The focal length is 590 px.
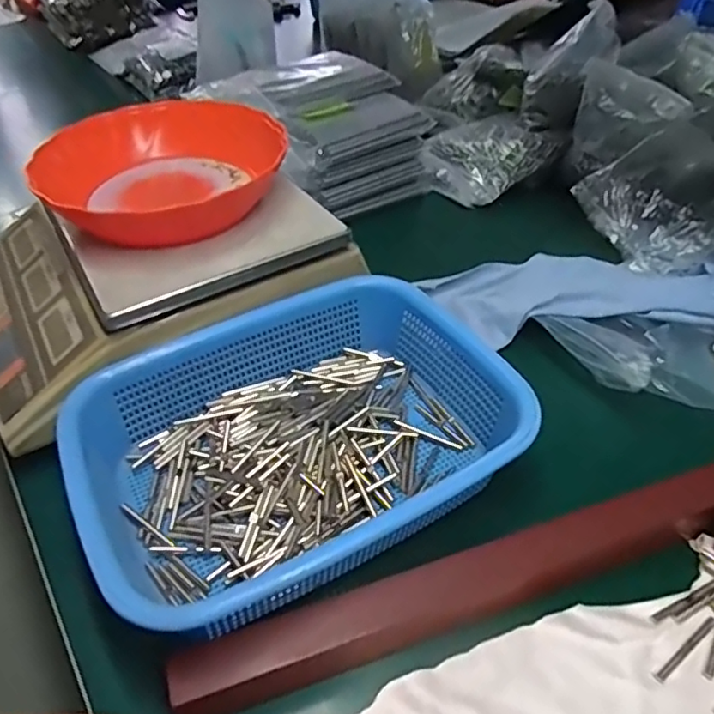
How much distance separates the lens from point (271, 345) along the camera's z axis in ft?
1.555

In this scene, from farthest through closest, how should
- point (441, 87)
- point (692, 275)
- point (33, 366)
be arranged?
point (441, 87) > point (692, 275) > point (33, 366)

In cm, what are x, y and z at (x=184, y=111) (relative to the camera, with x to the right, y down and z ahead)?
(-16.4, -23.2, 53.6)

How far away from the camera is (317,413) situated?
1.500 feet

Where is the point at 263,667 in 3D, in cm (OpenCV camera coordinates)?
(-4.9, 15.8, 30.5)

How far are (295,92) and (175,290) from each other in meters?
0.362

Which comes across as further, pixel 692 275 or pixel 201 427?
pixel 692 275

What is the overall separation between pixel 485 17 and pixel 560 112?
0.468m

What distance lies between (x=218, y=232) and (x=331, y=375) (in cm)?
15.2

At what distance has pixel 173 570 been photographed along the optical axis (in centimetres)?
37.5

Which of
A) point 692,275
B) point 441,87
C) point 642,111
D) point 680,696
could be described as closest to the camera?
point 680,696

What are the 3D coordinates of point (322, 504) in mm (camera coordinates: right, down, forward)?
(-25, 97, 395)

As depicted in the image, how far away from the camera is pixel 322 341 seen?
1.632ft

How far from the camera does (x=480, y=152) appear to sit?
2.366 feet

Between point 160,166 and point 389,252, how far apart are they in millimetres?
305

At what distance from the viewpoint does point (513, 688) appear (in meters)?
0.334

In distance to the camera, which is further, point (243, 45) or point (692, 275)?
point (243, 45)

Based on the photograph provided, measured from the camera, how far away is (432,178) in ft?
2.415

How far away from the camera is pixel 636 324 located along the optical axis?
0.517 metres

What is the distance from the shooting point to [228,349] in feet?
1.491

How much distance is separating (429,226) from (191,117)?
31.9 cm

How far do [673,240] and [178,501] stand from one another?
20.69 inches

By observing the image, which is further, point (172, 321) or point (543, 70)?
point (543, 70)
